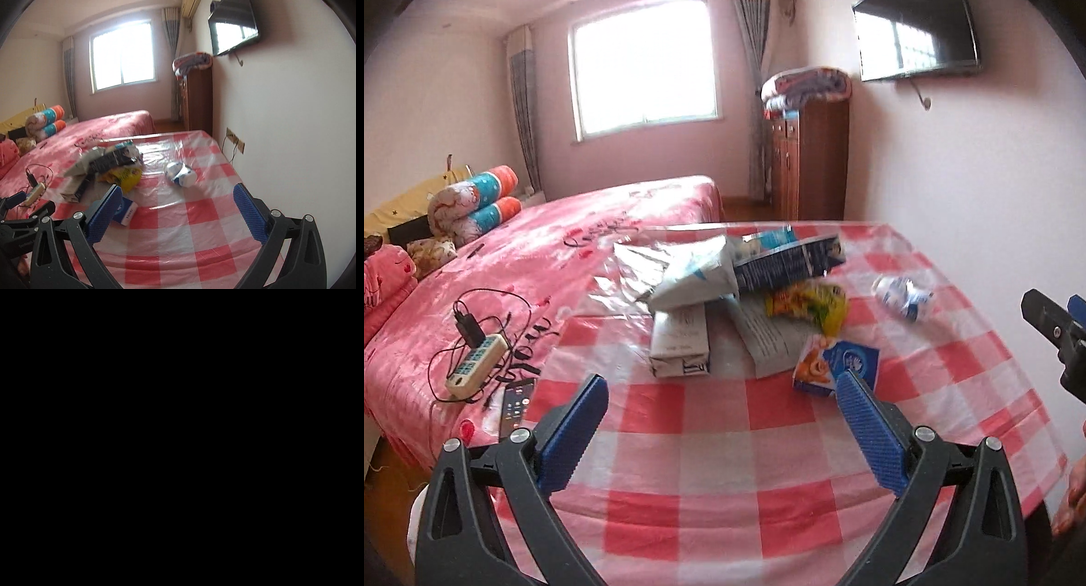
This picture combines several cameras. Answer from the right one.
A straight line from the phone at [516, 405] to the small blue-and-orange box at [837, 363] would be 0.446 m long.
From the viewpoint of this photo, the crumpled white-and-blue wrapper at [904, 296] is 0.312 m away.
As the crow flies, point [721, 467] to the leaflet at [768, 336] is 0.133 m.
